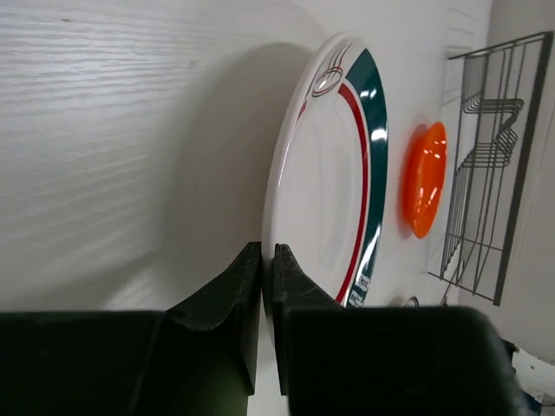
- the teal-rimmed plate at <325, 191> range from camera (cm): 23.2
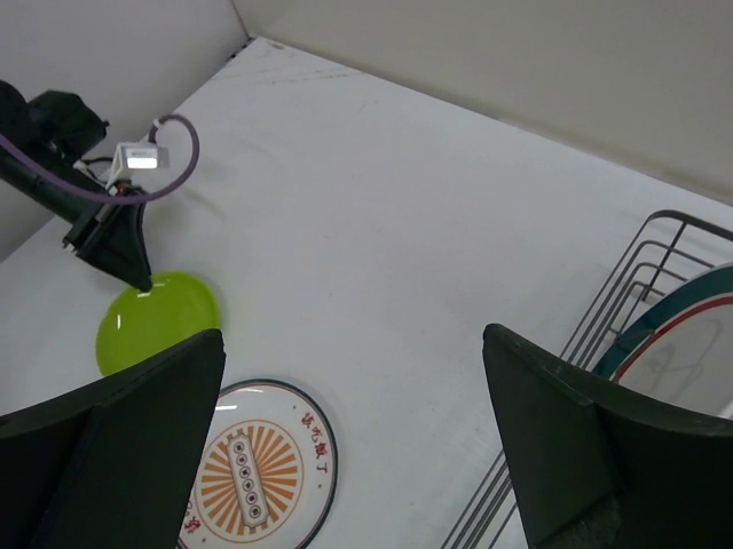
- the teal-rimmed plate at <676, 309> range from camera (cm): 38.2
